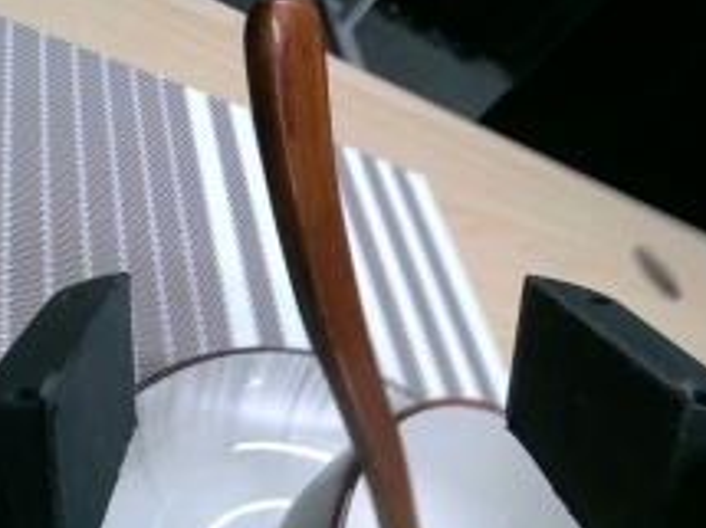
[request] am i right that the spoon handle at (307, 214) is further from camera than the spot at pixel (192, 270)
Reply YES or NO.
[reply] NO.
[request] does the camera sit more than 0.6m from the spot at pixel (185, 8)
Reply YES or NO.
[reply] NO.
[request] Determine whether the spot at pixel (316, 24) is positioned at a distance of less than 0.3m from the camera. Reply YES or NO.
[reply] YES.
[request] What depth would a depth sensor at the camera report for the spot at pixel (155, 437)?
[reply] 0.176m.
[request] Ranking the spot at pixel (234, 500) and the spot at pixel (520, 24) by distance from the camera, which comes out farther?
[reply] The spot at pixel (520, 24).
